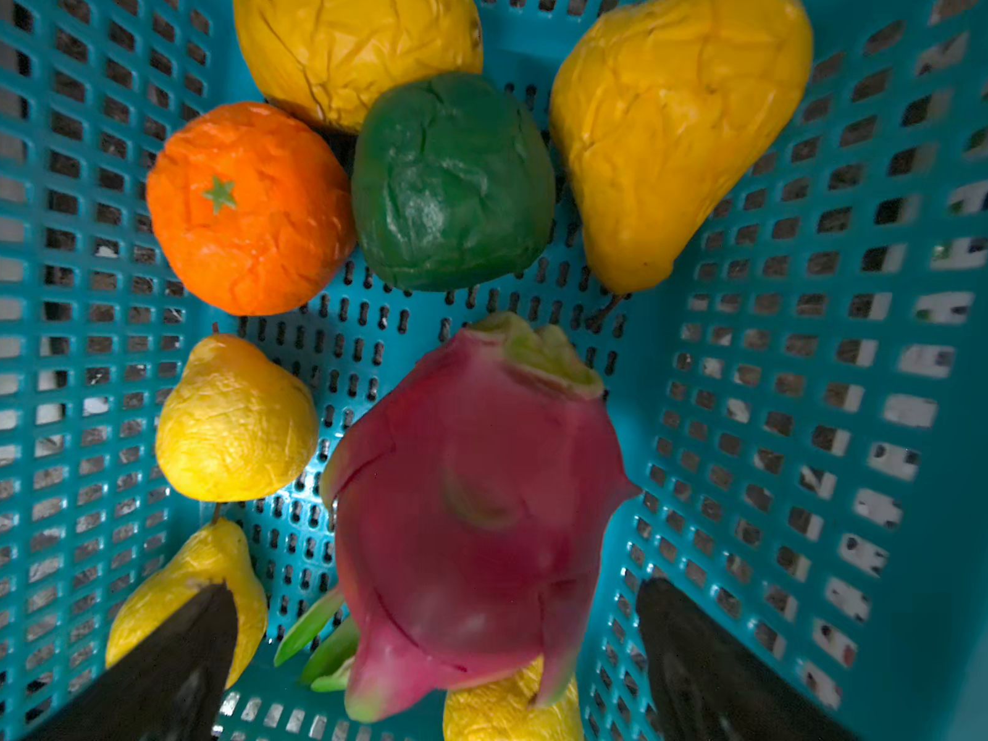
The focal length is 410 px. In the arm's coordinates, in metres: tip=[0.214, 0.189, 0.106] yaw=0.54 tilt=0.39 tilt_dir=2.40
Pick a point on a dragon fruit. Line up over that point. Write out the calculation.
Dragon fruit: pixel (477, 482)
Where the gripper would land: (433, 603)
Error right in the picture ≈ 0.009 m
Error up in the picture ≈ 0.025 m
Picture right, in the arm's axes = (cos(yaw), sin(yaw)) = (cos(0.54), sin(0.54)) = (0.858, 0.514)
Picture up, in the arm's axes = (-sin(yaw), cos(yaw)) = (-0.514, 0.858)
Move = error right * picture right + error up * picture up = 0.009 * (0.858, 0.514) + 0.025 * (-0.514, 0.858) = (-0.005, 0.026) m
Target = tip + move = (0.214, 0.189) + (-0.005, 0.026) = (0.209, 0.215) m
Length of the move = sqrt((-0.005)^2 + 0.026^2) = 0.026 m
Lined up before the move (within 0.02 m)? 0.026 >= 0.02, so no
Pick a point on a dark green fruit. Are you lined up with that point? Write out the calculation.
Dark green fruit: pixel (452, 181)
Where the gripper would land: (433, 603)
Error right in the picture ≈ 0.002 m
Error up in the picture ≈ 0.094 m
Picture right, in the arm's axes = (cos(yaw), sin(yaw)) = (cos(0.54), sin(0.54)) = (0.858, 0.514)
Picture up, in the arm's axes = (-sin(yaw), cos(yaw)) = (-0.514, 0.858)
Move = error right * picture right + error up * picture up = 0.002 * (0.858, 0.514) + 0.094 * (-0.514, 0.858) = (-0.047, 0.082) m
Target = tip + move = (0.214, 0.189) + (-0.047, 0.082) = (0.167, 0.271) m
Length of the move = sqrt((-0.047)^2 + 0.082^2) = 0.095 m
Lined up (within 0.02 m)? 0.095 >= 0.02, so no
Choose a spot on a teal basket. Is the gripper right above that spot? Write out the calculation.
Teal basket: pixel (814, 374)
Where the gripper would land: (433, 603)
Error right in the picture ≈ 0.099 m
Error up in the picture ≈ 0.047 m
Picture right, in the arm's axes = (cos(yaw), sin(yaw)) = (cos(0.54), sin(0.54)) = (0.858, 0.514)
Picture up, in the arm's axes = (-sin(yaw), cos(yaw)) = (-0.514, 0.858)
Move = error right * picture right + error up * picture up = 0.099 * (0.858, 0.514) + 0.047 * (-0.514, 0.858) = (0.061, 0.091) m
Target = tip + move = (0.214, 0.189) + (0.061, 0.091) = (0.275, 0.280) m
Length of the move = sqrt(0.061^2 + 0.091^2) = 0.110 m
Lined up (within 0.02 m)? 0.110 >= 0.02, so no
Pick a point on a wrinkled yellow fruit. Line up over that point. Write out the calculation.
Wrinkled yellow fruit: pixel (678, 88)
Where the gripper would land: (433, 603)
Error right in the picture ≈ 0.060 m
Error up in the picture ≈ 0.116 m
Picture right, in the arm's axes = (cos(yaw), sin(yaw)) = (cos(0.54), sin(0.54)) = (0.858, 0.514)
Picture up, in the arm's axes = (-sin(yaw), cos(yaw)) = (-0.514, 0.858)
Move = error right * picture right + error up * picture up = 0.060 * (0.858, 0.514) + 0.116 * (-0.514, 0.858) = (-0.008, 0.130) m
Target = tip + move = (0.214, 0.189) + (-0.008, 0.130) = (0.206, 0.319) m
Length of the move = sqrt((-0.008)^2 + 0.130^2) = 0.130 m
Lined up before the move (within 0.02 m)? 0.130 >= 0.02, so no
